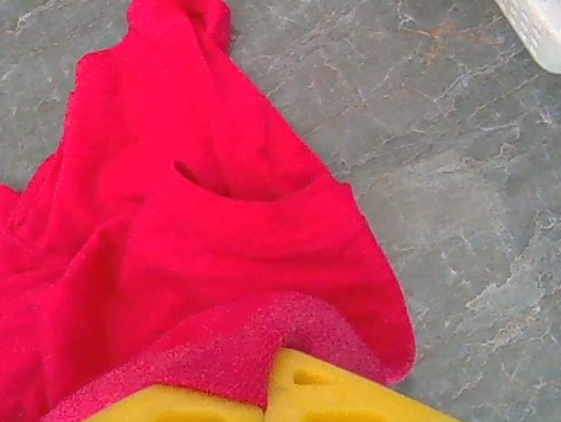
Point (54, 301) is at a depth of 0.307 meters.
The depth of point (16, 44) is 0.383 meters.
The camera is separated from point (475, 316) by 0.314 meters.
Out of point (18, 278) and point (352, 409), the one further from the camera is point (18, 278).
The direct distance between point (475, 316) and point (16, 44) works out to 0.345 meters.
